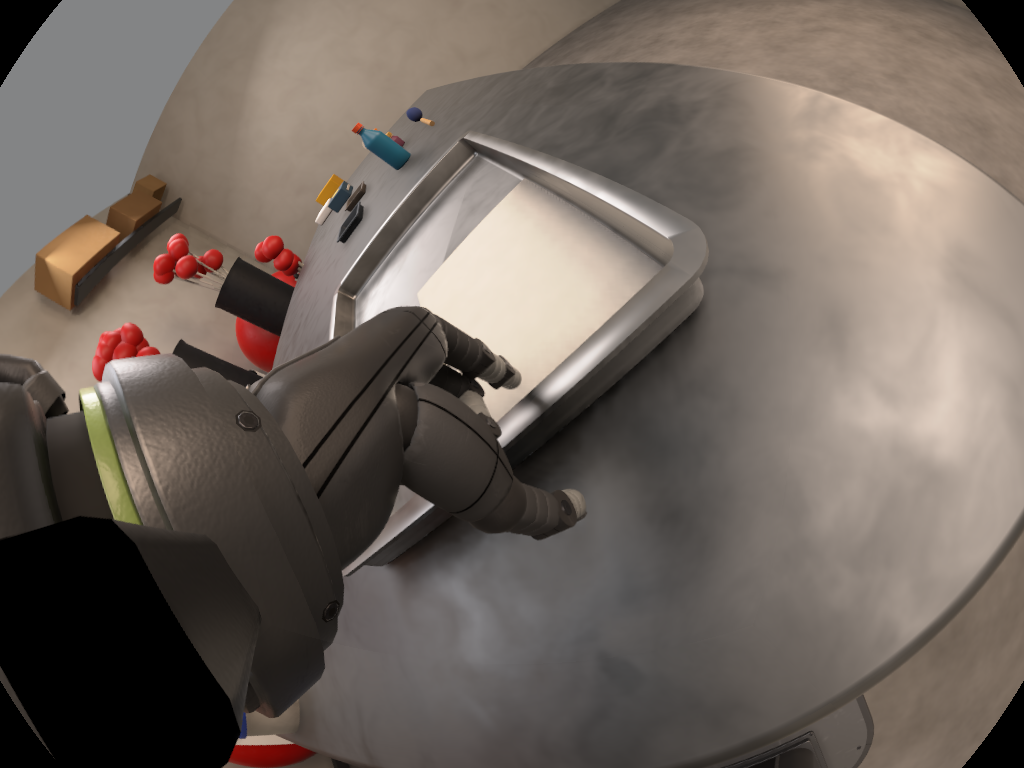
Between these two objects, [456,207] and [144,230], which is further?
[144,230]

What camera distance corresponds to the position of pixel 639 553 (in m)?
0.14

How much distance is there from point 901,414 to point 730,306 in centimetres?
9.7

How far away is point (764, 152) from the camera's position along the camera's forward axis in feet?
0.50

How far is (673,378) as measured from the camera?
15.8 centimetres

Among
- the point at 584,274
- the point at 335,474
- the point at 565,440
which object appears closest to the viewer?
the point at 335,474

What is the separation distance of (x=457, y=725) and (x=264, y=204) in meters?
4.91

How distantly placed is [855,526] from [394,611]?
0.29 meters

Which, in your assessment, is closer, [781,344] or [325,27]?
[781,344]

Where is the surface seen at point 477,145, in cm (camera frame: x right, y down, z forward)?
(-4.2, -28.9, 36.4)

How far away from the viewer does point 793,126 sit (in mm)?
140

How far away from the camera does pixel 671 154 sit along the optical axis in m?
0.20

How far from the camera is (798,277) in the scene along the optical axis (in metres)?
0.13

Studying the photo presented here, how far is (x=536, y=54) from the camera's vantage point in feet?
9.83

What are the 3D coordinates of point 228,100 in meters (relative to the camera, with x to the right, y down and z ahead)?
(-3.153, -3.153, 2.136)

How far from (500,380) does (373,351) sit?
3.71 inches

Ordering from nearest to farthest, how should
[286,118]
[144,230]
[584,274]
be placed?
[584,274] < [144,230] < [286,118]

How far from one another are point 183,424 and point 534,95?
1.950 feet

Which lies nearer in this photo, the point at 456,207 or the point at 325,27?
the point at 456,207

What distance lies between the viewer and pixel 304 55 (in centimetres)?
218.7

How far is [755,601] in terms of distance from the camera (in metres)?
0.10

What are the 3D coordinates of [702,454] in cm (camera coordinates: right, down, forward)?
(8.2, 3.0, 13.6)

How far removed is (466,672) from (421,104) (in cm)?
196.0
